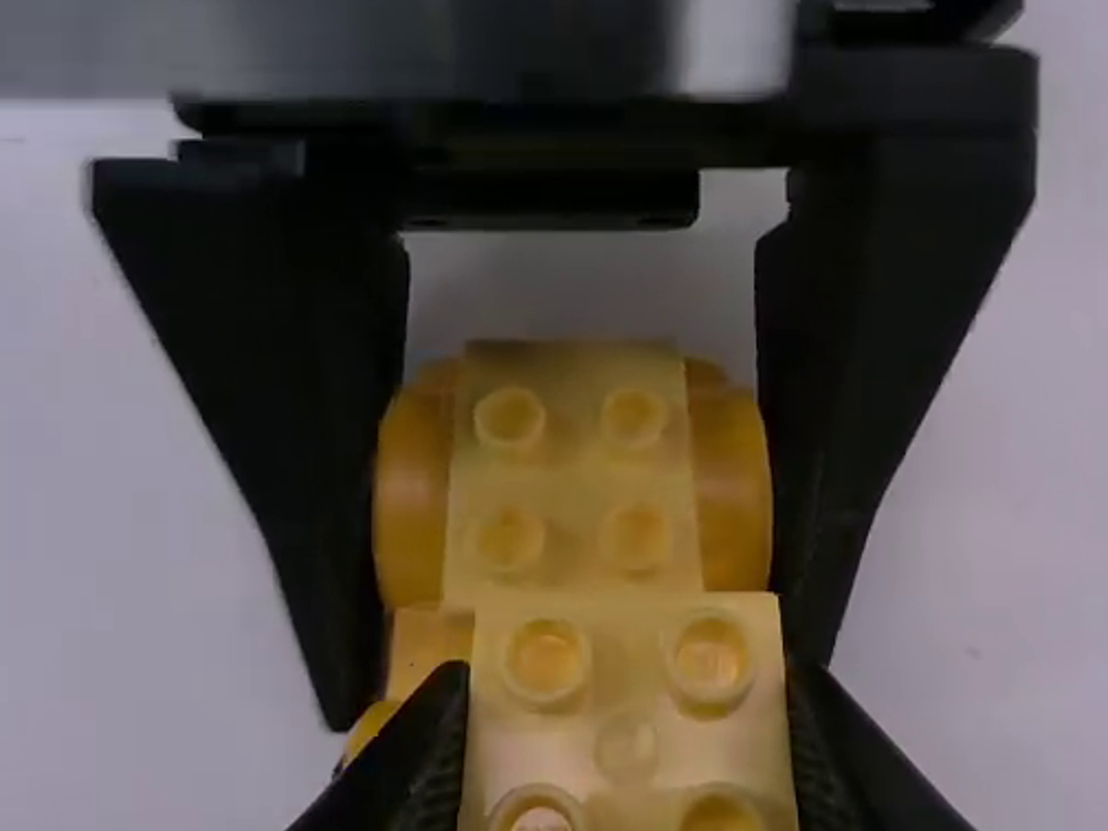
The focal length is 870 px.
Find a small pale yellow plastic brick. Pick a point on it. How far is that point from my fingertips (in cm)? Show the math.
Where the fingertips would meet: pixel (633, 711), depth ≈ 9.5 cm
Small pale yellow plastic brick: pixel (627, 770), depth ≈ 8.2 cm
Forward = object depth - fingertip depth = 8.2 - 9.5 = -1.3 cm
Right of the fingertips ≈ -0.1 cm
Down from the fingertips ≈ 0.1 cm
Distance = √(forward² + right² + down²) = √((-1.3)² + (-0.1)² + 0.1²) = 1.3 cm
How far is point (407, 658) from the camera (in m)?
0.105
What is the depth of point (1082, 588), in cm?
15.1
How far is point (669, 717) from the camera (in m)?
0.085
